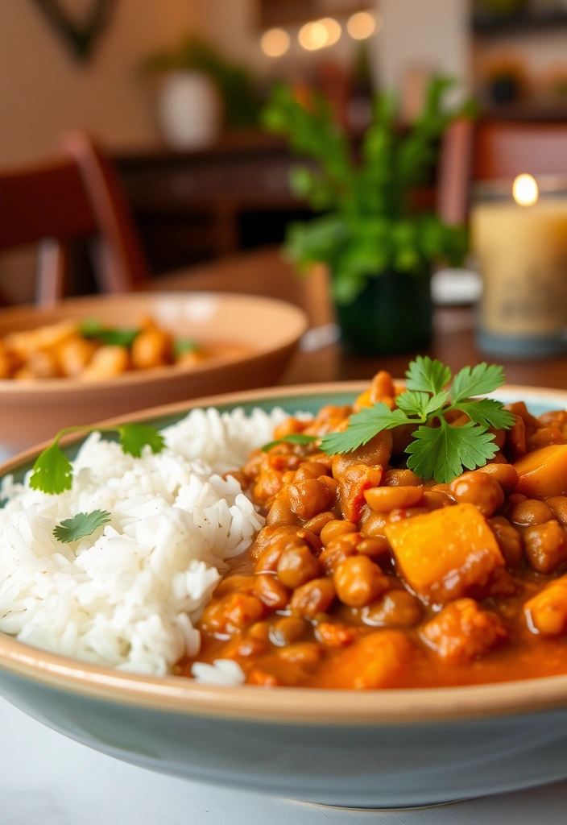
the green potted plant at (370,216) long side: 0.24 meters
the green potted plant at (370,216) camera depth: 1.30 meters
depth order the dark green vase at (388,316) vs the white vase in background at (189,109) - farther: the white vase in background
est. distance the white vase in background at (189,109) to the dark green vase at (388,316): 2.52 meters
